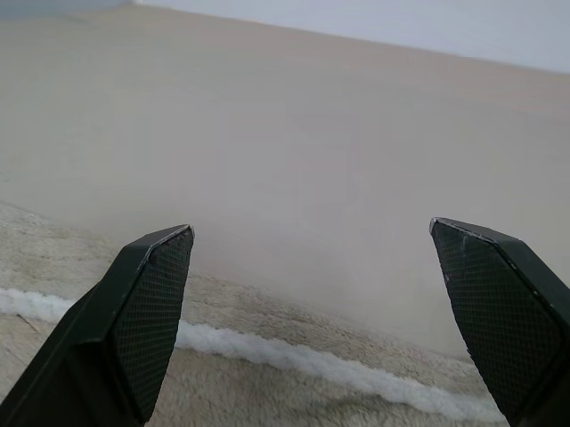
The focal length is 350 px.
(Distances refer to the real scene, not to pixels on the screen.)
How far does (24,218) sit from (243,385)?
160 mm

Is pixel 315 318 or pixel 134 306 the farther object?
pixel 315 318

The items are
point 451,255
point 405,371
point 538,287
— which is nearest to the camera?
point 538,287

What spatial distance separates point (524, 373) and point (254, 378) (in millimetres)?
87

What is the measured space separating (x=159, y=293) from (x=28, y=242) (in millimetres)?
145

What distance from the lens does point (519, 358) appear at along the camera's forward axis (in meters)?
0.065

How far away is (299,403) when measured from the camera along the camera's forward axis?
119 mm

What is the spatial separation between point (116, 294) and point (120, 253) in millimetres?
12

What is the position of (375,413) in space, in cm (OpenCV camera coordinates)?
(3.1, 6.7, 11.6)

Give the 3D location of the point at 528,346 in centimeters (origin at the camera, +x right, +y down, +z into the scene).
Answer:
(4.5, 2.4, 6.3)

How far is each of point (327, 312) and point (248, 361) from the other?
1.48 inches

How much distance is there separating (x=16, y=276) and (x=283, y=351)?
127mm

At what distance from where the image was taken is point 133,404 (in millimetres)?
63

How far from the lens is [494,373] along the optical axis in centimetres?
7.3

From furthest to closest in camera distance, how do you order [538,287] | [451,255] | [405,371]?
[405,371], [451,255], [538,287]

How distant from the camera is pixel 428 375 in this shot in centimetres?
12.5

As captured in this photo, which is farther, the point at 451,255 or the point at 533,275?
the point at 451,255

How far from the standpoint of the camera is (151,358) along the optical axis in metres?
0.071

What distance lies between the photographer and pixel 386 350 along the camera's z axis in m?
0.132

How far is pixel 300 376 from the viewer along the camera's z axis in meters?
0.125

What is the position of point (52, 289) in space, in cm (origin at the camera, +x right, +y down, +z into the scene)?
(-10.2, 3.4, 15.3)

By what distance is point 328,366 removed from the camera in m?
0.128

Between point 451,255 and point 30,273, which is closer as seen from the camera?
point 451,255
